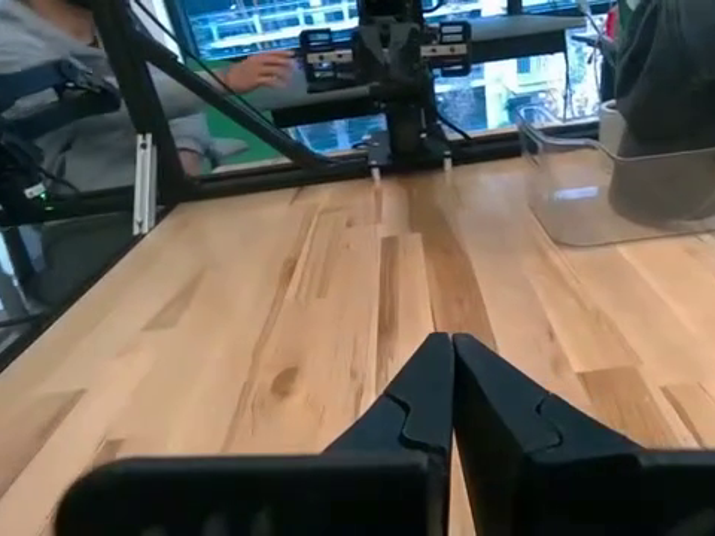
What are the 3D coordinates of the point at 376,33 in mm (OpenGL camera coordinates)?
(20, 241, -497)

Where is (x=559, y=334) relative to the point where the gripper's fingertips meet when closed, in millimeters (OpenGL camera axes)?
(124, -29, -228)

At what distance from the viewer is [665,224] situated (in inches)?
16.45

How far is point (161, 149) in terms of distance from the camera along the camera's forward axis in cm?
73.9

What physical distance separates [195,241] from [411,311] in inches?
13.28

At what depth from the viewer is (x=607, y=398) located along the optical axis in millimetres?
277

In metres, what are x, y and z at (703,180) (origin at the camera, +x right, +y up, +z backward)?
(0.305, 0.077, -0.393)

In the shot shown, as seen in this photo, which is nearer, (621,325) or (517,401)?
(517,401)

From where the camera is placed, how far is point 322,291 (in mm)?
458

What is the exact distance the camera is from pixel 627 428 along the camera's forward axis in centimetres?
25.5

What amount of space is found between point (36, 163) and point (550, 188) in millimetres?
778

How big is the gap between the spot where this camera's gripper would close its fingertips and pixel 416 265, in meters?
0.361

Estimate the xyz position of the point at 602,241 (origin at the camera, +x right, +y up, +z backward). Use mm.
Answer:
(231, 25, -432)

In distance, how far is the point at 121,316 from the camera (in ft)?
1.594

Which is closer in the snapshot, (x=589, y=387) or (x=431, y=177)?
(x=589, y=387)

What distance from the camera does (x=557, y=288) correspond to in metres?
0.386

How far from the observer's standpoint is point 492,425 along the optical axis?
0.071m

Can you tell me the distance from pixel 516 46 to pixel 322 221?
2.284 feet

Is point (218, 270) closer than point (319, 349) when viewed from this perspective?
No

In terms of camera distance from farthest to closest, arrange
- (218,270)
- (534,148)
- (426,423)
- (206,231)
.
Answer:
1. (206,231)
2. (218,270)
3. (534,148)
4. (426,423)

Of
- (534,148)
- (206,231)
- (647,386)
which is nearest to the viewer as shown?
(647,386)

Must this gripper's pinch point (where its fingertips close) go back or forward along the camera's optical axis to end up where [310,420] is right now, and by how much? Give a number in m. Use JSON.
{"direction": "forward", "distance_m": 0.206}

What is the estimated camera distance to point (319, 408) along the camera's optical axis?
32.1cm

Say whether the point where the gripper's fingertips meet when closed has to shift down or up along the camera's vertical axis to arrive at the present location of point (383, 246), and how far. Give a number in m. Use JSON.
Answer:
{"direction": "up", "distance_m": 0.042}

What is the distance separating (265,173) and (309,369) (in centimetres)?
48.6

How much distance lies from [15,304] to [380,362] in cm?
43.2

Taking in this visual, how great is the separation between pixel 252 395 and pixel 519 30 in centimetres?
98.7
